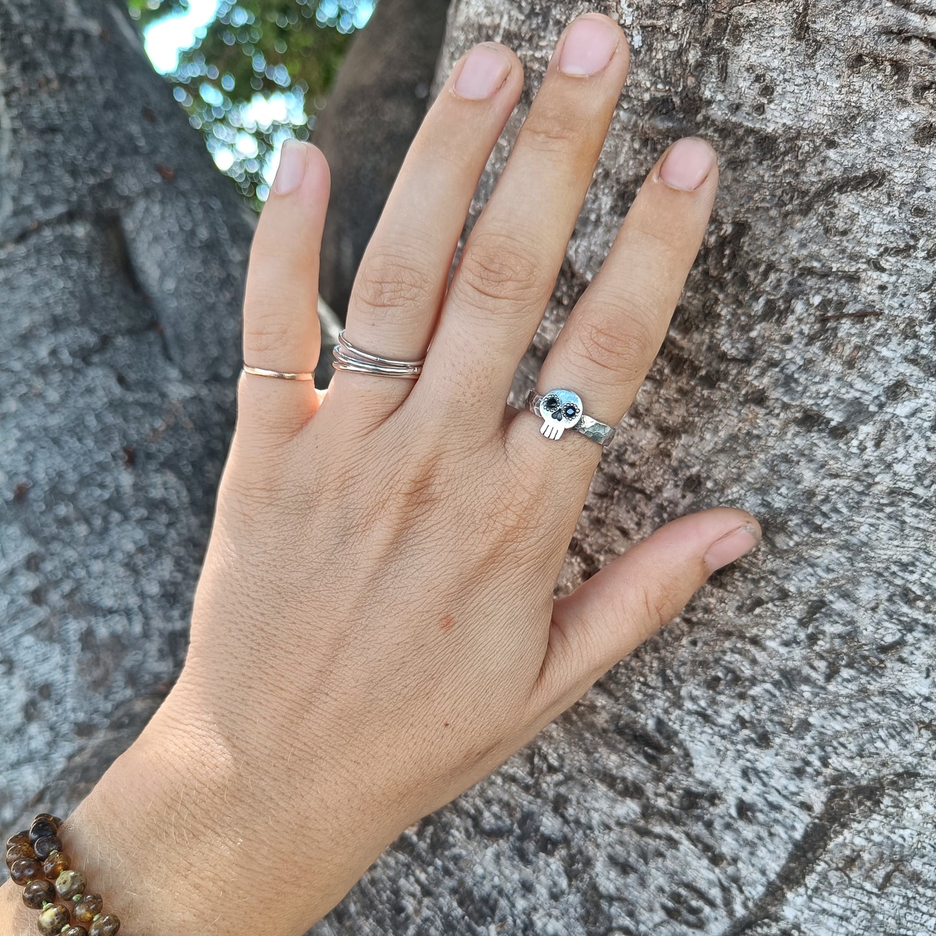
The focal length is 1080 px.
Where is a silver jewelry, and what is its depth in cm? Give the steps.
Location: (566, 416)
Opposite edges: (527, 398), (613, 437)
Size in pixels = √((613 - 527)² + (437 - 398)²) = 94 px
True size ≈ 1.9 cm
Distance = focal length · true size / size in pixels = 1080 · 1.9 / 94 = 21.8 cm
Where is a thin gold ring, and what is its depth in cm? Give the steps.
Location: (276, 374)
Opposite edges: (243, 370), (315, 378)
Size in pixels = √((315 - 243)² + (378 - 370)²) = 72 px
True size ≈ 1.5 cm
Distance = focal length · true size / size in pixels = 1080 · 1.5 / 72 = 22.5 cm
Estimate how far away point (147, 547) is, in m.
0.26
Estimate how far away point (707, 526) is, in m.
0.21
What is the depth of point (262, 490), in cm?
22.8
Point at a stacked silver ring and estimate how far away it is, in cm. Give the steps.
Location: (372, 362)
Opposite edges: (331, 352), (421, 372)
Size in pixels = √((421 - 331)² + (372 - 352)²) = 92 px
True size ≈ 1.9 cm
Distance = focal length · true size / size in pixels = 1080 · 1.9 / 92 = 22.3 cm
